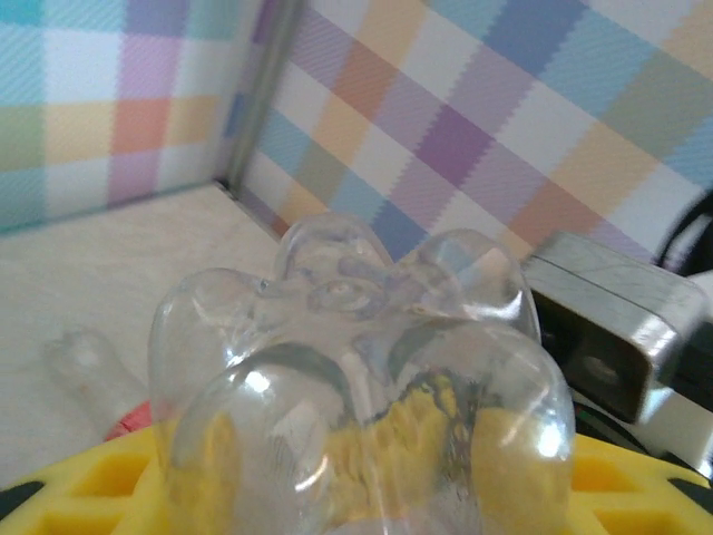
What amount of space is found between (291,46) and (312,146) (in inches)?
6.41

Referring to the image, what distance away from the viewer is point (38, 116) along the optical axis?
1.675 ft

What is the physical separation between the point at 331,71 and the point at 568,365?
2.198 feet

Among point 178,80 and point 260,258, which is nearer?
point 178,80

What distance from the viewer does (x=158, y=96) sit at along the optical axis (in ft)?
2.043

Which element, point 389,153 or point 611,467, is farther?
point 389,153

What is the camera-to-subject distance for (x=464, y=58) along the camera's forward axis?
1.918 ft

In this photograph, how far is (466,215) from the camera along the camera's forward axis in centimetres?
65.8

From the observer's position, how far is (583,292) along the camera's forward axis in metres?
0.107

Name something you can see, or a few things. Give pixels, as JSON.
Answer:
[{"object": "clear bottle", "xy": [357, 369]}]

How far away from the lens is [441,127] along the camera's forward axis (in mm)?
632

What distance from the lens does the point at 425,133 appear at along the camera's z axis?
0.649 meters

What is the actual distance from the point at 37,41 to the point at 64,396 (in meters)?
0.374

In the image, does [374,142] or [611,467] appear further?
[374,142]

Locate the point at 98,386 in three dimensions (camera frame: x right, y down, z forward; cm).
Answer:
(-27.3, 12.7, 47.0)

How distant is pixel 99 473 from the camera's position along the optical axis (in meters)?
0.066

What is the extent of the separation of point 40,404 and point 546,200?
0.641 meters

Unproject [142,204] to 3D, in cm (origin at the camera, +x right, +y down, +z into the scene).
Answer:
(-33.4, -10.3, 69.8)
